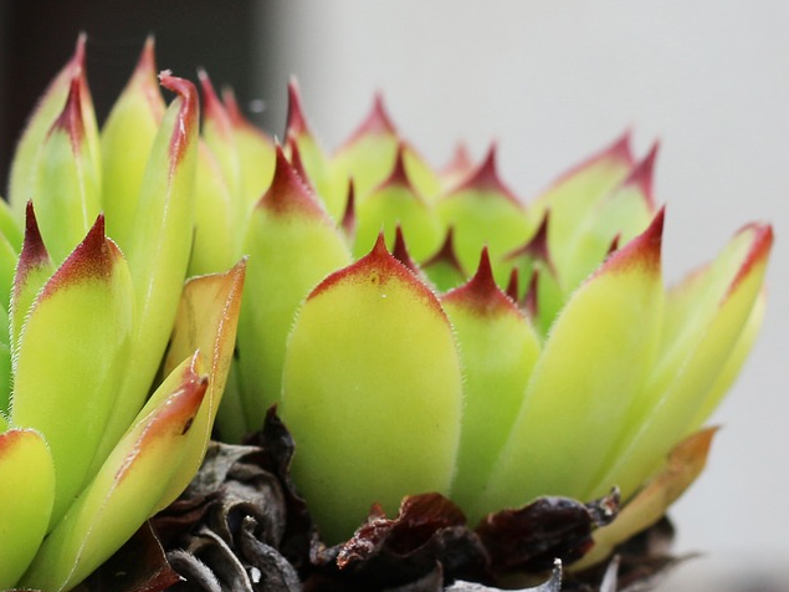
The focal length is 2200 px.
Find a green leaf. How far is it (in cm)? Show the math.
Position in the image: (158, 255)
Edge pixels: (103, 453), (186, 83)
Apparent size = √((186 - 103)² + (453 - 83)²) = 379 px
Actual size ≈ 3.6 cm
Distance = focal length · actual size / apparent size = 2200 · 3.6 / 379 = 20.9 cm
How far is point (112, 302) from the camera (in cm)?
20.5
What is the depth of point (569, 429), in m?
0.224
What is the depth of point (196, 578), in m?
0.215
